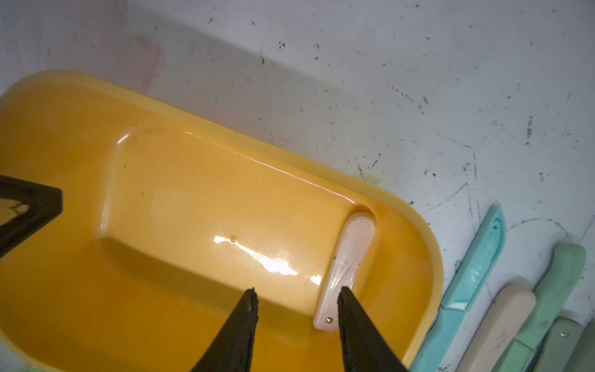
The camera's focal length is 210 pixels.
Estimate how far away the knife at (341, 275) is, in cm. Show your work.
Physical span ≈ 10.0 cm
Edge pixels: (320, 330), (366, 212)
Span in the image = √((366 - 320)² + (330 - 212)²) = 127 px
Depth = focal length × physical span / span in the image = 210 × 10.0 / 127 = 16.5 cm
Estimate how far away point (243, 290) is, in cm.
18.0
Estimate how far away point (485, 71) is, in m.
0.149
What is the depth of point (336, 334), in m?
0.175
